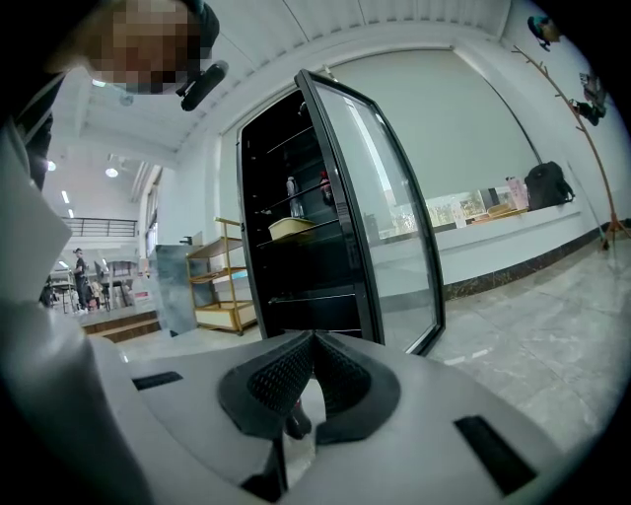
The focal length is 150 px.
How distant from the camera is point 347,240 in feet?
1.036

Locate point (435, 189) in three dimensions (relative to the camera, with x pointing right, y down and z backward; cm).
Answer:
(84.2, -45.1, -82.2)

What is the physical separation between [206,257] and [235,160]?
122.9cm

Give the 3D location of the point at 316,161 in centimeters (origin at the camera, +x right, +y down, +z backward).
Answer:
(1.2, -47.1, -67.9)

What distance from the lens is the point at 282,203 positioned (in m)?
0.679

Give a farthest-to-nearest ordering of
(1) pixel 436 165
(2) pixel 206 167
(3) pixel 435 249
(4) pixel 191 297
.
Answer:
1. (2) pixel 206 167
2. (4) pixel 191 297
3. (1) pixel 436 165
4. (3) pixel 435 249

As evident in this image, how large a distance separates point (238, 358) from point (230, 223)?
1122 mm

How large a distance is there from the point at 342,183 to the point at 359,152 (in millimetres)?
191

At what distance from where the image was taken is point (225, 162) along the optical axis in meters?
1.617

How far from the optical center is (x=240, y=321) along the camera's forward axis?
0.936 metres

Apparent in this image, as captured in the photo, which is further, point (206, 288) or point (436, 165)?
point (206, 288)

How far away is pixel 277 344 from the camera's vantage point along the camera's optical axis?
8.3 centimetres

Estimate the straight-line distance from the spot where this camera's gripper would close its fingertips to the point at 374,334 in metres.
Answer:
0.256

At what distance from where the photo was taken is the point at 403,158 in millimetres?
458

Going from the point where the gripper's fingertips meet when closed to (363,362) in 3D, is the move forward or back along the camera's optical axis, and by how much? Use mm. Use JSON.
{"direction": "back", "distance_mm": 43}

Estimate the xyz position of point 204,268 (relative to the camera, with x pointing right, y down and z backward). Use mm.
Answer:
(-1130, 147, -1323)

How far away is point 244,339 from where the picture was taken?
0.828m

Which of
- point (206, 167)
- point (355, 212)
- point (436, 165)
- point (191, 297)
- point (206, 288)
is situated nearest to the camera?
point (355, 212)

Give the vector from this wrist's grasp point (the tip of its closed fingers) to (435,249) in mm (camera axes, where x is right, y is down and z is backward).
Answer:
(429, -72, -330)

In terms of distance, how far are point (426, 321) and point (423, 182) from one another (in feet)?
3.058

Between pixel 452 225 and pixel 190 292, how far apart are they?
2256mm

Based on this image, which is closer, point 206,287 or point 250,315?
point 250,315

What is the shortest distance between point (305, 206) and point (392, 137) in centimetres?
49.5

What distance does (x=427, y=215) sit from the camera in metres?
0.443

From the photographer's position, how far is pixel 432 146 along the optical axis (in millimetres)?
797

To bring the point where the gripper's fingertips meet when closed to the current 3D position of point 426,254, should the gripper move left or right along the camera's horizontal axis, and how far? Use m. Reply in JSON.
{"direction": "right", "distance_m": 0.404}

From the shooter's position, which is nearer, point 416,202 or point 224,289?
point 416,202
